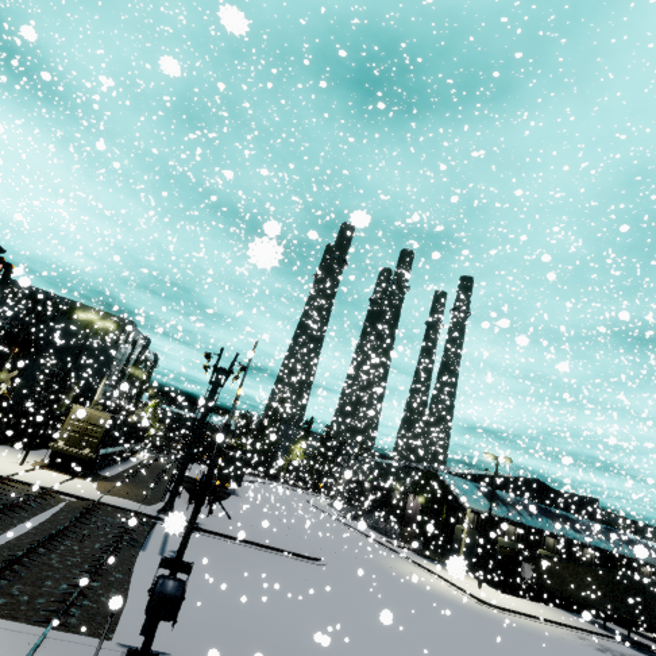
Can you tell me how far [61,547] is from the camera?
1555cm

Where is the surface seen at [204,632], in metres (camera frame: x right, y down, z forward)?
(-3.44, 8.50, 12.54)

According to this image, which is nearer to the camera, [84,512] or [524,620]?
[84,512]

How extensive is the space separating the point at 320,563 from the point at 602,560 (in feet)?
127

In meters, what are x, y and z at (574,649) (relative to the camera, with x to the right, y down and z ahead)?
(13.51, 17.58, 24.07)

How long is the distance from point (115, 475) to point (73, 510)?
14.7 meters

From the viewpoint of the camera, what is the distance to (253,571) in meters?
20.2

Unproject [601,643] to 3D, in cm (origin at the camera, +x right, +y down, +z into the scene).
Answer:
(1761, 2023, 2822)

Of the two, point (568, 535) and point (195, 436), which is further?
point (568, 535)

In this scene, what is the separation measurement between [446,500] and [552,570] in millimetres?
10332

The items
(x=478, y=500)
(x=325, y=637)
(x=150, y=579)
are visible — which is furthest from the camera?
(x=478, y=500)

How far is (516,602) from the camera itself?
32.1 m

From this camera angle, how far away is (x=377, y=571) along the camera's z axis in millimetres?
29247

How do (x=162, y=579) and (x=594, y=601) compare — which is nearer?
(x=162, y=579)

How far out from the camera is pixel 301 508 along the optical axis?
185 feet

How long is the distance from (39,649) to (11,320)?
48.8 meters

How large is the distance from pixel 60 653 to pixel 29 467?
2206cm

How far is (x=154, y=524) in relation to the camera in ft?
76.7

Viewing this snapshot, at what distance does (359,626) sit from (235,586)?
5026 millimetres

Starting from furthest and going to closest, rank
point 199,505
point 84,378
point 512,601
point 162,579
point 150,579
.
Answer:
point 84,378 → point 512,601 → point 150,579 → point 199,505 → point 162,579

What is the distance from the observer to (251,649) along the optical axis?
12351mm

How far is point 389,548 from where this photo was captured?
41.6 m

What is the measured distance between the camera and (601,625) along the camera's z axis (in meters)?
33.5
